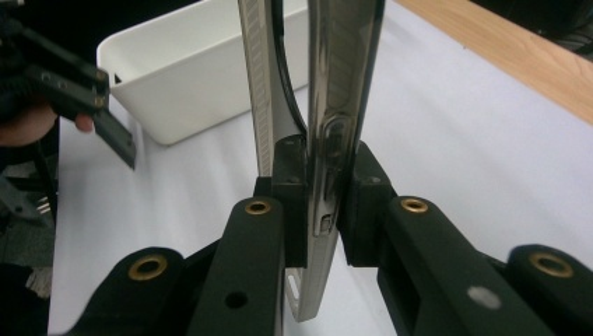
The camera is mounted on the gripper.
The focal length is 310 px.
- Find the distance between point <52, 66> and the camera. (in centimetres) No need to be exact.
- 21 centimetres
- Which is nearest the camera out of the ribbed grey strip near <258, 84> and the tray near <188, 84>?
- The ribbed grey strip
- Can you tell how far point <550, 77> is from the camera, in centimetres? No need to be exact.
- 34 centimetres
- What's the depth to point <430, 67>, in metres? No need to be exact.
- 0.35 metres
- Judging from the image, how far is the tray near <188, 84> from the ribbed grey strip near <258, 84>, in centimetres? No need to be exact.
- 21 centimetres
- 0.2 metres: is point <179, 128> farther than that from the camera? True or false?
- True
